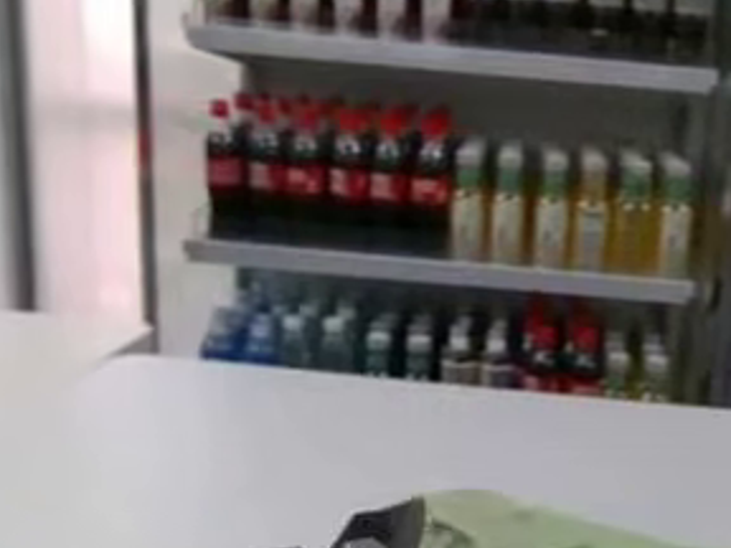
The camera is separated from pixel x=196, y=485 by 52 cm.
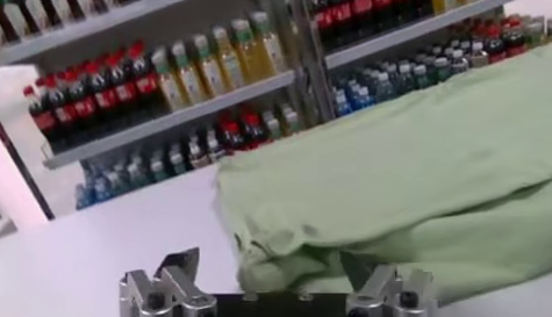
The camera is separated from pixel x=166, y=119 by 124 cm.
